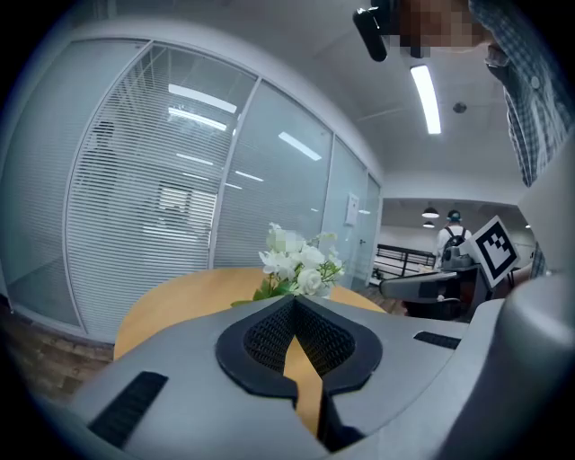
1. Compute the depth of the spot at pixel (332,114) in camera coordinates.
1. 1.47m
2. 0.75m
1
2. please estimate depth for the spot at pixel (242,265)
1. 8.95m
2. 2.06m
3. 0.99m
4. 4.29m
3
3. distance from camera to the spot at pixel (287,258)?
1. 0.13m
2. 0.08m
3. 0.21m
3
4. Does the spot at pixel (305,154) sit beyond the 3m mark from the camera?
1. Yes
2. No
2
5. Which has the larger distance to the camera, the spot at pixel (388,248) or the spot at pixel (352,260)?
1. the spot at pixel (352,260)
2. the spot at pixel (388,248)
2
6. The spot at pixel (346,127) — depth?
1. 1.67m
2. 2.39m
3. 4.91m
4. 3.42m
1
